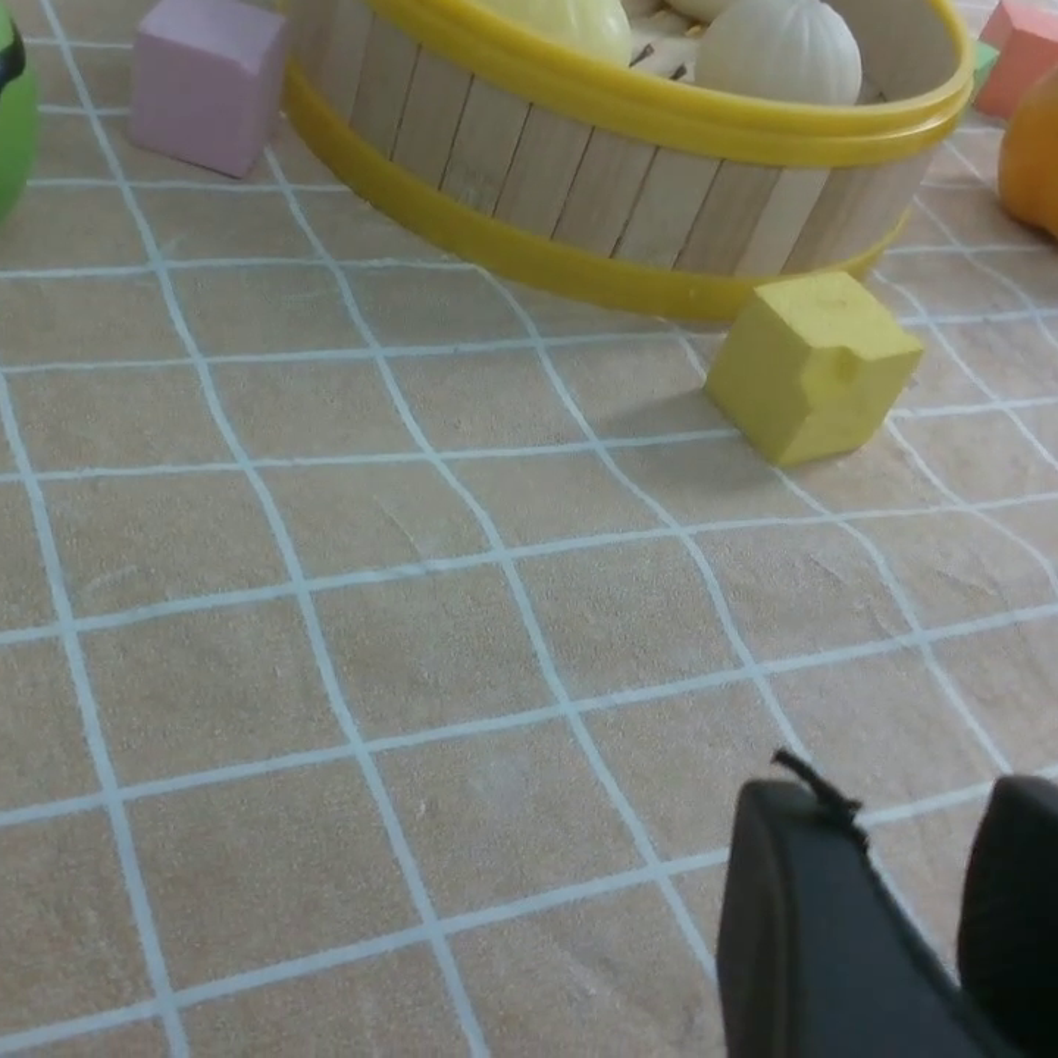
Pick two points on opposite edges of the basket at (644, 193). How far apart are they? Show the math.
True size ≈ 17.4 cm
Edge pixels: (321, 160), (930, 160)
Size in pixels = 930 - 321 = 609 px
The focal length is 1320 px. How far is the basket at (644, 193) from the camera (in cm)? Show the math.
Distance from the camera = focal length * true size / size in pixels = 1320 * 17.4 / 609 = 37.7 cm
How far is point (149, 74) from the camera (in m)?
0.358
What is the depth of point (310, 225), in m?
0.367
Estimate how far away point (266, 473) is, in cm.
29.4
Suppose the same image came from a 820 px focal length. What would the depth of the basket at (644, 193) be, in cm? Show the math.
Distance from the camera = focal length * true size / size in pixels = 820 * 17.4 / 609 = 23.4 cm
